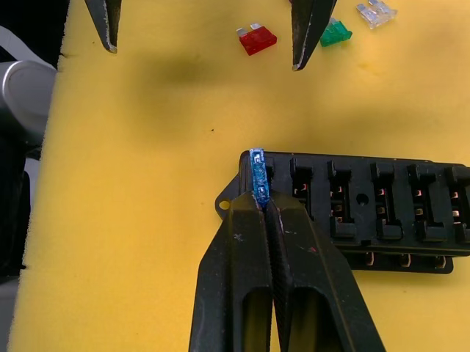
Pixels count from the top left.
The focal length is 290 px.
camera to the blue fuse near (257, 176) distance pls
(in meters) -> 0.103 m.
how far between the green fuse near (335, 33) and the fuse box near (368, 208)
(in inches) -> 4.2 in.
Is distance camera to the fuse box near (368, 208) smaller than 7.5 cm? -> No.
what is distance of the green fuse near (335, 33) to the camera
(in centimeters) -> 16.1 cm.
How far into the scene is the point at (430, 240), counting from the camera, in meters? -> 0.103 m.
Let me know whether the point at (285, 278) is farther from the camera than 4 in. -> No.
